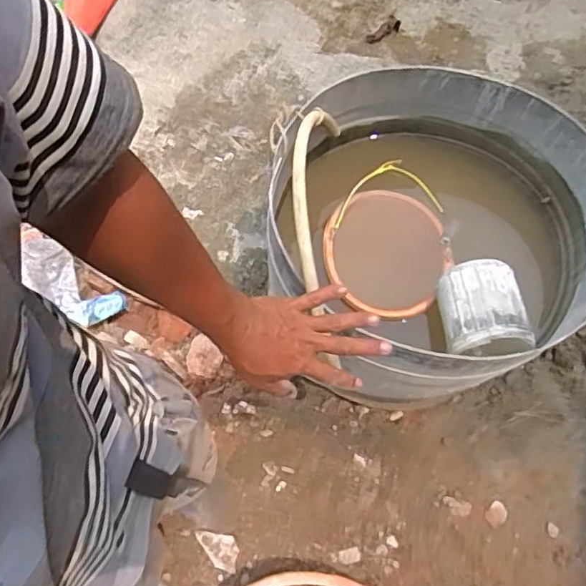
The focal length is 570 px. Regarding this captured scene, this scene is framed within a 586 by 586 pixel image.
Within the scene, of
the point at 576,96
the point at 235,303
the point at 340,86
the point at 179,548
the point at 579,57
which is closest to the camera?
the point at 235,303

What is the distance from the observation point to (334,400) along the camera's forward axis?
4.090ft

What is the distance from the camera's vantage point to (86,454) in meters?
0.367

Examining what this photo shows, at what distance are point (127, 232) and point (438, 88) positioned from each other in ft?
2.785

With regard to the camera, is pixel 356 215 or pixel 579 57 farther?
pixel 579 57

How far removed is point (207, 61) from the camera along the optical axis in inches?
59.42

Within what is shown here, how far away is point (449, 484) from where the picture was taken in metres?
1.214

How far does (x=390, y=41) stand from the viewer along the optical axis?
61.95 inches

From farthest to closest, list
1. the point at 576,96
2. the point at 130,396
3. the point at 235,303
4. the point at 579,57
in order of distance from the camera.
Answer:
the point at 579,57, the point at 576,96, the point at 235,303, the point at 130,396

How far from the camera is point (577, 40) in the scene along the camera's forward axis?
1560 mm

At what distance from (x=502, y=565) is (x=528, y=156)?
0.809 meters

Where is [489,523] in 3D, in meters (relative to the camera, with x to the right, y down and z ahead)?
(0.399, 0.467, 1.187)

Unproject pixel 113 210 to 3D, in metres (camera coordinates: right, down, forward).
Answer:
(-0.118, -0.054, 0.372)

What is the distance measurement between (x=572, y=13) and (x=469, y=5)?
0.278 m

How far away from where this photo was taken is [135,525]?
1.535 feet

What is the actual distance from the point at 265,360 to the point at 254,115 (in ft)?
3.492

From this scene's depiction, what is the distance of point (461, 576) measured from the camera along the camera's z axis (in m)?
1.156

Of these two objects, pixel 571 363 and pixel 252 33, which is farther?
pixel 252 33

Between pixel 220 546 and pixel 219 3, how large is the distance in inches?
53.37

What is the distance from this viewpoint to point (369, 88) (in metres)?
1.061

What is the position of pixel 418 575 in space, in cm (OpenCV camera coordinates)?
(24.8, 55.9, 116.0)

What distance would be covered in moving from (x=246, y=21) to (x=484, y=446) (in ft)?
4.071

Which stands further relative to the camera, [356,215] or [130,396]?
[356,215]
